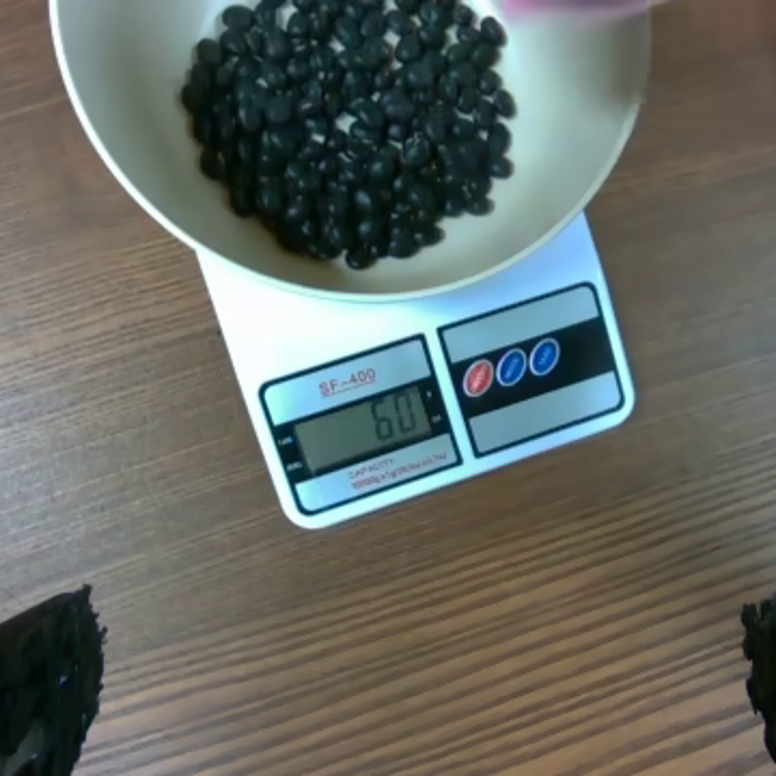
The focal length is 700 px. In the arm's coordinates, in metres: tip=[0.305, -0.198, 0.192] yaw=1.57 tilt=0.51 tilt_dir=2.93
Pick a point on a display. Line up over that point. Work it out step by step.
Display: pixel (376, 423)
Spot straight below the gripper: (385, 491)
Error right in the picture ≈ -0.005 m
Error up in the picture ≈ 0.027 m
Picture right, in the arm's axes = (cos(yaw), sin(yaw)) = (cos(1.57), sin(1.57)) = (0.001, 1.000)
Picture up, in the arm's axes = (-sin(yaw), cos(yaw)) = (-1.000, 0.001)
Move = error right * picture right + error up * picture up = -0.005 * (0.001, 1.000) + 0.027 * (-1.000, 0.001) = (-0.027, -0.005) m
New position = tip + move = (0.305, -0.198) + (-0.027, -0.005) = (0.278, -0.203) m
Length of the move = sqrt((-0.027)^2 + (-0.005)^2) = 0.027 m
Lined up before moving (within 0.02 m)? 0.027 >= 0.02, so no
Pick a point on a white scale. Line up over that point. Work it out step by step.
White scale: pixel (445, 410)
Spot straight below the gripper: (385, 491)
Error right in the picture ≈ 0.023 m
Error up in the picture ≈ 0.032 m
Picture right, in the arm's axes = (cos(yaw), sin(yaw)) = (cos(1.57), sin(1.57)) = (0.001, 1.000)
Picture up, in the arm's axes = (-sin(yaw), cos(yaw)) = (-1.000, 0.001)
Move = error right * picture right + error up * picture up = 0.023 * (0.001, 1.000) + 0.032 * (-1.000, 0.001) = (-0.032, 0.023) m
New position = tip + move = (0.305, -0.198) + (-0.032, 0.023) = (0.273, -0.175) m
Length of the move = sqrt((-0.032)^2 + 0.023^2) = 0.039 m
Lined up before moving (within 0.02 m)? 0.039 >= 0.02, so no
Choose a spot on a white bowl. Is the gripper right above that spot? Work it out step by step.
White bowl: pixel (580, 149)
Spot straight below the gripper: (385, 491)
Error right in the picture ≈ 0.058 m
Error up in the picture ≈ 0.115 m
Picture right, in the arm's axes = (cos(yaw), sin(yaw)) = (cos(1.57), sin(1.57)) = (0.001, 1.000)
Picture up, in the arm's axes = (-sin(yaw), cos(yaw)) = (-1.000, 0.001)
Move = error right * picture right + error up * picture up = 0.058 * (0.001, 1.000) + 0.115 * (-1.000, 0.001) = (-0.115, 0.058) m
New position = tip + move = (0.305, -0.198) + (-0.115, 0.058) = (0.190, -0.140) m
Length of the move = sqrt((-0.115)^2 + 0.058^2) = 0.129 m
Lined up (within 0.02 m)? 0.129 >= 0.02, so no
